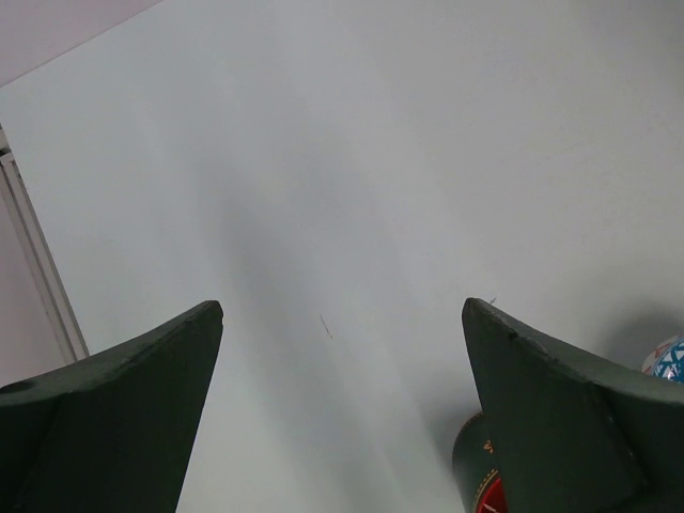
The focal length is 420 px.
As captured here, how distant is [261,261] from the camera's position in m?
0.417

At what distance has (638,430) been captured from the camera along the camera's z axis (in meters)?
0.060

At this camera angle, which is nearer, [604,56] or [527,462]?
[527,462]

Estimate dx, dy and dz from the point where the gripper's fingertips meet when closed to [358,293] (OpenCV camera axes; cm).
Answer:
(1.7, 2.1, 25.4)

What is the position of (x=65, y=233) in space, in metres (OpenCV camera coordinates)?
(-0.296, -0.020, 0.444)

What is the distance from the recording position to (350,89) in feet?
1.359

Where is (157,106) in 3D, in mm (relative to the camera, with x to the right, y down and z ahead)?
(-194, -154, 438)

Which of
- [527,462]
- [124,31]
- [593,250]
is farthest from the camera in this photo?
[124,31]

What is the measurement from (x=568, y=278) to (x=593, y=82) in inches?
7.27

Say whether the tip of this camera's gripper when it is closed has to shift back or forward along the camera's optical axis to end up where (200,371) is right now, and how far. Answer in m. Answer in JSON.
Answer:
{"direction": "back", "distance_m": 0.021}

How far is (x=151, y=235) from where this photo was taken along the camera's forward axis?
17.01 inches

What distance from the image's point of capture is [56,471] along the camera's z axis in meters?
0.066

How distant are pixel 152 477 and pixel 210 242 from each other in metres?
0.345

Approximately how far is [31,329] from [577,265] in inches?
22.42

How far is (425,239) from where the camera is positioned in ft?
1.308

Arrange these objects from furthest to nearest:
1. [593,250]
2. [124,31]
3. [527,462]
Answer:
[124,31]
[593,250]
[527,462]

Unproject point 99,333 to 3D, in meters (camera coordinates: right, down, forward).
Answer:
(-0.254, 0.085, 0.433)

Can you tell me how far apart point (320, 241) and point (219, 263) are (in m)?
0.105

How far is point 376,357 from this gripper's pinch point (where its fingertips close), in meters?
0.265

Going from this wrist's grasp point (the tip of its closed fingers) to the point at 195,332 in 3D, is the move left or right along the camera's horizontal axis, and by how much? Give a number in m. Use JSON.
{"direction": "left", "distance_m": 0.042}

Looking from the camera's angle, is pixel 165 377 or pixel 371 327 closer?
pixel 165 377

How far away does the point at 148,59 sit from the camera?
17.37 inches

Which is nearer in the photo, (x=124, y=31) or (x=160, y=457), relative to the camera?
(x=160, y=457)

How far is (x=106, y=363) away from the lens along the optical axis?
8.9 cm

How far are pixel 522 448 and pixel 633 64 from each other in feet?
1.396

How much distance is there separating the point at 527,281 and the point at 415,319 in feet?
0.361

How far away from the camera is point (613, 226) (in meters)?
0.380
